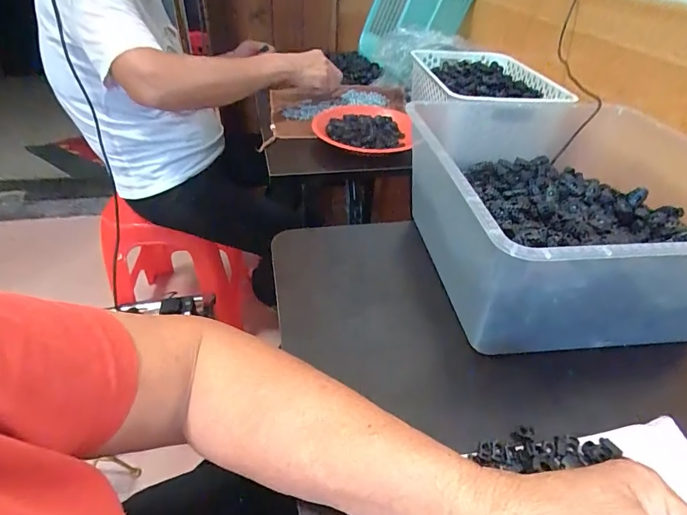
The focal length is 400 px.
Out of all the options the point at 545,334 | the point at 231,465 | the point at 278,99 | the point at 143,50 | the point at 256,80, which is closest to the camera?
the point at 231,465

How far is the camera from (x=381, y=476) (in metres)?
0.223

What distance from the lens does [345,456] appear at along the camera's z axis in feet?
0.768

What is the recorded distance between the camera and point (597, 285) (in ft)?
1.009

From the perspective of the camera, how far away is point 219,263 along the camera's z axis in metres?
1.170

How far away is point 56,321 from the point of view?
0.226 metres

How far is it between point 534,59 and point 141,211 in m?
0.955

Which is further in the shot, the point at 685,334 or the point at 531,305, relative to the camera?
the point at 685,334

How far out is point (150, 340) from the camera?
27.9cm

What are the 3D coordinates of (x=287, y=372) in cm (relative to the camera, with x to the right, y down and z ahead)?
(-3.9, 7.9, 27.9)

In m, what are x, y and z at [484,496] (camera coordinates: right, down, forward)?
(0.069, 0.118, 0.199)

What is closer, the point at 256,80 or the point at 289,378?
the point at 289,378

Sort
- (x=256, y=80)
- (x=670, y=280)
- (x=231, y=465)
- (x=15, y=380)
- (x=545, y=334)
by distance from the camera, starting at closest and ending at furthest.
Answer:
(x=15, y=380), (x=231, y=465), (x=670, y=280), (x=545, y=334), (x=256, y=80)

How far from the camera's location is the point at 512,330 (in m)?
0.353

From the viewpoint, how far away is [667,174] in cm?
51.7

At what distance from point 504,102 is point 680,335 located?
1.273 ft

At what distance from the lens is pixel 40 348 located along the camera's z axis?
0.204 meters

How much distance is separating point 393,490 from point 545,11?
3.024ft

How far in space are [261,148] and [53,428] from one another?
567 mm

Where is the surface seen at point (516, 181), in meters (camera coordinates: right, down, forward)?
(0.221, -0.097, 0.516)

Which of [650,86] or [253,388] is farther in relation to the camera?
[650,86]

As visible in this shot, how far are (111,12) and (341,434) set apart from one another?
696 millimetres

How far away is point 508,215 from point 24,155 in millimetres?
2585
